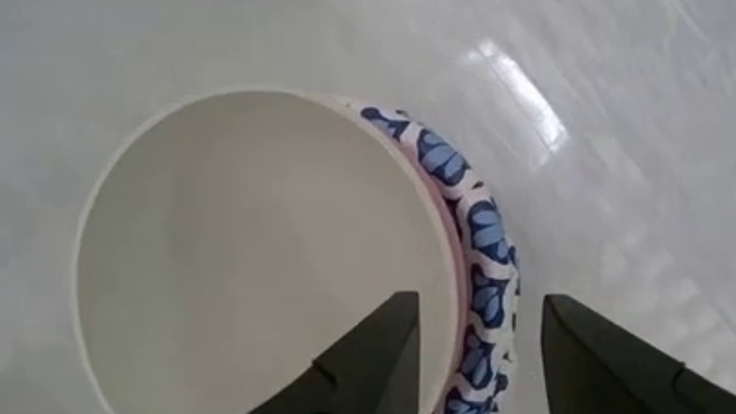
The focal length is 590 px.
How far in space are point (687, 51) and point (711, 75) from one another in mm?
17

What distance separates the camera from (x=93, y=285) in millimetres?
252

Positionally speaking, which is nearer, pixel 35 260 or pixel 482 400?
pixel 482 400

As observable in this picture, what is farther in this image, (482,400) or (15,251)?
(15,251)

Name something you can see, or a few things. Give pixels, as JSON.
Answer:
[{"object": "cream bowl", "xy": [253, 253]}]

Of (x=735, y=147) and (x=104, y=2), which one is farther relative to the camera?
(x=104, y=2)

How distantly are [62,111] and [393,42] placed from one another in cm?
20.7

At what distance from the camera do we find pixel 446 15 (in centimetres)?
32.5

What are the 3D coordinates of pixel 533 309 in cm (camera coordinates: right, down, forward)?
(8.6, 5.3, 29.6)

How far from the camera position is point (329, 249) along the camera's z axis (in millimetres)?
293

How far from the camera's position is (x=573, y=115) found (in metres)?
0.302

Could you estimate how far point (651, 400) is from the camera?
64mm

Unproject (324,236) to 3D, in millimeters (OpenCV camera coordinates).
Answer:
(-21, 15, 293)

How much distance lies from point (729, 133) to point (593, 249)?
9.0 cm

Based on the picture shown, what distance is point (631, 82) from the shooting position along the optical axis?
296 millimetres

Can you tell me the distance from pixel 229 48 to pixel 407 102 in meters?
0.112

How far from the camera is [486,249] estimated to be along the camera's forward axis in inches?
9.88

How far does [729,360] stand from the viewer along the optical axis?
272 mm
